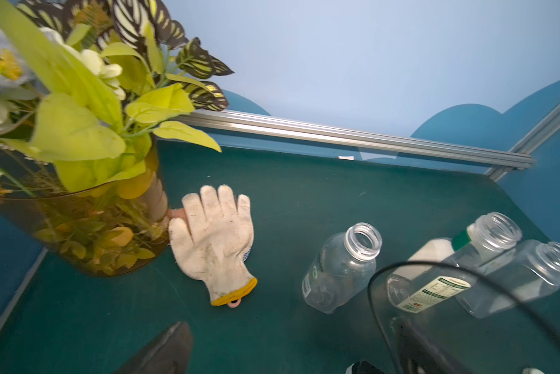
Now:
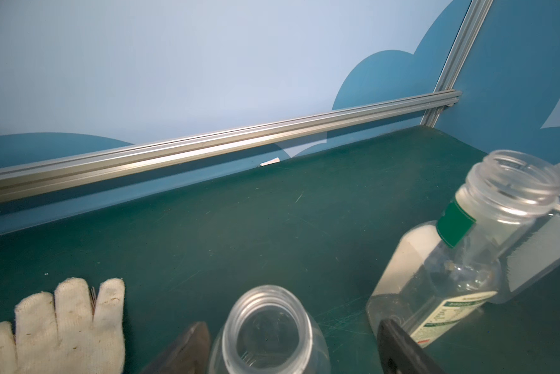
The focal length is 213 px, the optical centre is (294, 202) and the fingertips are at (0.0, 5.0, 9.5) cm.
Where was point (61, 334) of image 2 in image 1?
[223, 211]
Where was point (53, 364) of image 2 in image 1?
[221, 224]
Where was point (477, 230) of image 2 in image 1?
[471, 246]
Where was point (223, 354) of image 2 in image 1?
[346, 239]
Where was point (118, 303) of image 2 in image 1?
[247, 209]
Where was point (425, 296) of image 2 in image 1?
[430, 273]
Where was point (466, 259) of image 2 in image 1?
[460, 260]
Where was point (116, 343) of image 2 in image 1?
[249, 228]
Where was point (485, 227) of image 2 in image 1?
[475, 246]
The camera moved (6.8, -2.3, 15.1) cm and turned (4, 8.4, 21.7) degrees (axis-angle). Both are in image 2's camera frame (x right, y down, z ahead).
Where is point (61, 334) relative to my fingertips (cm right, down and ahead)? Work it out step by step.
Same point in image 1: (223, 211)
Lens distortion: small
With the camera's turn undone = (223, 211) rotated by (-4, -8.4, -21.7) degrees = (198, 260)
Disparity in x = 198 - 61 = 137 px
Pixels from centre = 198 - 294 = -96 px
Depth = (focal length · move right - pixels from centre · move ahead) / disparity = (213 · 6.8 - (-96) · 15.1) / 137 = (1448.4 - (-1449.6)) / 137 = 2898 / 137 = 21.2 cm
Right of the camera ≈ -23.4 cm
Down from the camera ≈ 12.2 cm
Offset = (right, down, depth) - fingertips = (-23.4, 12.2, 21.2) - (0.0, 5.0, 9.5) = (-23.4, 7.2, 11.7) cm
Would closing now pinch that exact spot? no
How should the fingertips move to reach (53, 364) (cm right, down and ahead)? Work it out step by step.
Same point in image 1: (221, 224)
Lens distortion: small
With the camera's turn undone = (221, 224) rotated by (-4, -8.4, -21.7) degrees = (201, 274)
Disparity in x = 201 - 53 = 148 px
Pixels from centre = 201 - 294 = -93 px
Depth = (focal length · move right - pixels from centre · move ahead) / disparity = (213 · 6.8 - (-93) · 15.1) / 148 = (1448.4 - (-1404.3)) / 148 = 2852.7 / 148 = 19.3 cm
Right of the camera ≈ -22.1 cm
Down from the camera ≈ 13.7 cm
Offset = (right, down, depth) - fingertips = (-22.1, 13.7, 19.3) - (0.0, 5.0, 9.5) = (-22.1, 8.7, 9.8) cm
Would closing now pinch that exact spot? no
